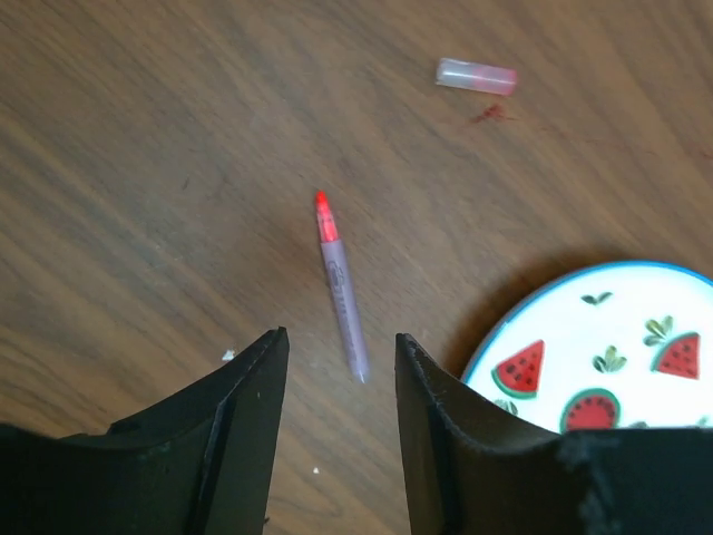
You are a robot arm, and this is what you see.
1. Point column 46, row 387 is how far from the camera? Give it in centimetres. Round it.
23 cm
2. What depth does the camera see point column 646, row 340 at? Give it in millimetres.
259 mm
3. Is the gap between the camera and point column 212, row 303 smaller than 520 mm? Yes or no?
yes
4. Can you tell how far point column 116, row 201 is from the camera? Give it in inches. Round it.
8 in
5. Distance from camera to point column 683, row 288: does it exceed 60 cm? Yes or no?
no
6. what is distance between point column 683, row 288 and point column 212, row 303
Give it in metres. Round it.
0.27 m
